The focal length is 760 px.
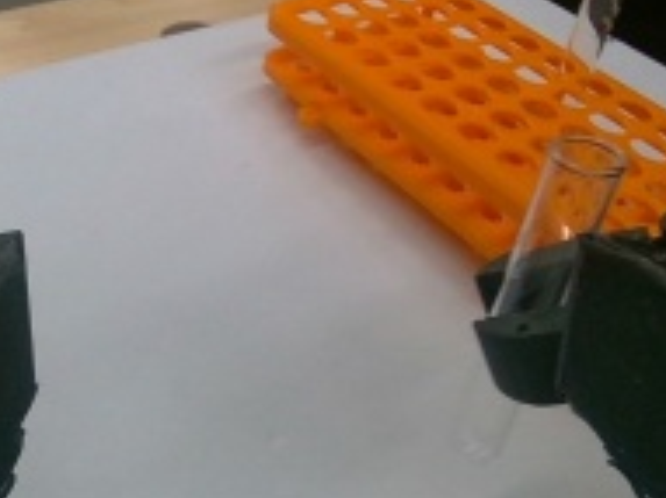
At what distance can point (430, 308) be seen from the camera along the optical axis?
1.074 feet

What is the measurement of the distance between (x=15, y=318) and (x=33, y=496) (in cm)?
16.8

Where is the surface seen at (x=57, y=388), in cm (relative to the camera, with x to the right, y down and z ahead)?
(-9.8, 4.9, 25.6)

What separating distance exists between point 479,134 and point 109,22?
0.266 meters

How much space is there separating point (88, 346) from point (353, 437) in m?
0.102

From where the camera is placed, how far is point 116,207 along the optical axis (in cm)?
33.0

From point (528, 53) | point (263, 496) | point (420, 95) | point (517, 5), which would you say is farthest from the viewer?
point (517, 5)

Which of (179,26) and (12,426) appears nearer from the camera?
(12,426)

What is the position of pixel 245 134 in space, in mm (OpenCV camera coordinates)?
(-46, -59, 388)

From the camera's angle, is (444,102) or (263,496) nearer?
(263,496)

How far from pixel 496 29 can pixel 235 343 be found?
0.241 metres

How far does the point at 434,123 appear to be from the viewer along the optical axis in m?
0.339

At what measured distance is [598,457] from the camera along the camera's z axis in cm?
29.0

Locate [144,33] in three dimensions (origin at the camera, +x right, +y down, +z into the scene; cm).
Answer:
(-12.2, -14.0, 47.9)

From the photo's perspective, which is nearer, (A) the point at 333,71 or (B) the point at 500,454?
(B) the point at 500,454

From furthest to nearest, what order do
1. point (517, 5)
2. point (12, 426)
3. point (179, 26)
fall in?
point (517, 5) → point (179, 26) → point (12, 426)

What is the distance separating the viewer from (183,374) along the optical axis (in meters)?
0.274

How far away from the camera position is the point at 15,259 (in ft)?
0.283

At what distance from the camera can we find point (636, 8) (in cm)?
119.9

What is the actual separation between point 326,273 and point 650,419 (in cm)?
24.3

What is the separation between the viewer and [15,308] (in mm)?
85

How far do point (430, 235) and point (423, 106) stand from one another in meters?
0.059

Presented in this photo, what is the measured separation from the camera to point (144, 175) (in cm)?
34.9
